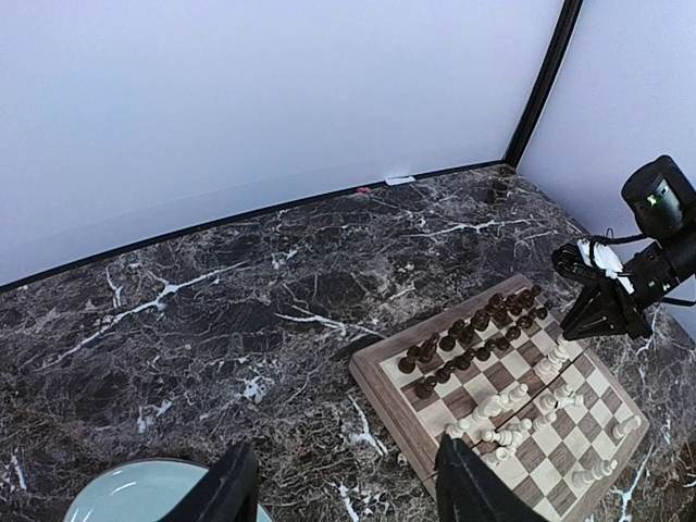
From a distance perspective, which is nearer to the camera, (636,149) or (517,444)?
(517,444)

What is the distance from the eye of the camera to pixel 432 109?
609 mm

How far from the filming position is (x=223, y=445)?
30.1 cm

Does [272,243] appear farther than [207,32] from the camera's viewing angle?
Yes

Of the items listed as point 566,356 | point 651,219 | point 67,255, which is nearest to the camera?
point 651,219

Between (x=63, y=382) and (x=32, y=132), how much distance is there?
0.27 m

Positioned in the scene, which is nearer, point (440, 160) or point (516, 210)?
point (516, 210)

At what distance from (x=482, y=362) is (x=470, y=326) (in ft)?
0.14

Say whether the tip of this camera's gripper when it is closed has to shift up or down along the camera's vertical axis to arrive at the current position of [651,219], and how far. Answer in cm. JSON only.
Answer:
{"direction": "up", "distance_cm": 9.7}

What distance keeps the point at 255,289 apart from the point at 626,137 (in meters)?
0.77

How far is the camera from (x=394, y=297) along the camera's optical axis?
45.6 cm

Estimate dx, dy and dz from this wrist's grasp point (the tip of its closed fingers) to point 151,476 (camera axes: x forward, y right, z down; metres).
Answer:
(0.159, -0.159, 0.126)

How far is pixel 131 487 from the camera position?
24.1cm

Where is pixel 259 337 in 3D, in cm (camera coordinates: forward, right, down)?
(38.9, -8.5, 8.0)

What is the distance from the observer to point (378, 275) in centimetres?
47.9

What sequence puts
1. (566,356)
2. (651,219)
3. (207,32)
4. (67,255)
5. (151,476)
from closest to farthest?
(151,476) < (651,219) < (207,32) < (566,356) < (67,255)

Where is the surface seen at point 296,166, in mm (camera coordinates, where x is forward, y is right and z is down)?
(548, -63, -144)

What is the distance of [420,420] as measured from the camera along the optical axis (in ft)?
1.05

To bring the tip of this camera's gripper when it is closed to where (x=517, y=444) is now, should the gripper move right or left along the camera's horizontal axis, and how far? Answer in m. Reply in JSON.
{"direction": "right", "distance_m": 0.169}

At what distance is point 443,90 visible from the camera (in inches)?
23.27

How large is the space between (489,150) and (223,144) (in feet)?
2.03

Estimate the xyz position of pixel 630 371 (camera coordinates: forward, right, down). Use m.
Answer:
(0.415, 0.428, 0.159)

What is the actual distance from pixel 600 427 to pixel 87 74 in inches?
27.05

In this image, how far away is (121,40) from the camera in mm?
297

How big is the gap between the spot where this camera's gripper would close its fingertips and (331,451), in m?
0.25

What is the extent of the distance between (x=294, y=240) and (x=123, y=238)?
242 millimetres

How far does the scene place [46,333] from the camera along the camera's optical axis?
33.5 cm
